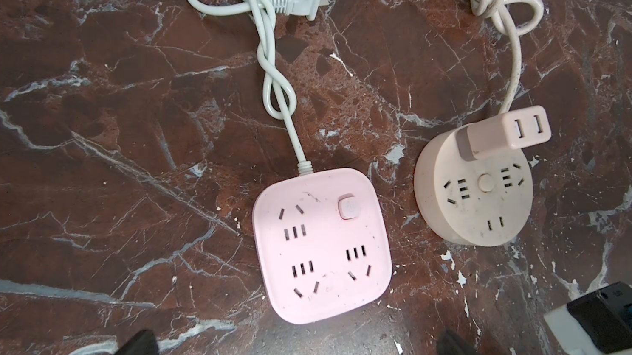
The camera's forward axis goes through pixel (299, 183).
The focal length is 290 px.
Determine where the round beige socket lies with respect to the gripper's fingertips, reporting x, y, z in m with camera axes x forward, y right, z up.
[0.150, 0.150, 0.046]
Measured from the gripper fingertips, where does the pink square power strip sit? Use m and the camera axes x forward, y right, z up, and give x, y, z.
[0.117, 0.017, 0.010]
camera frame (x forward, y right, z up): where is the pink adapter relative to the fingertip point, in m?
[0.108, 0.147, 0.083]
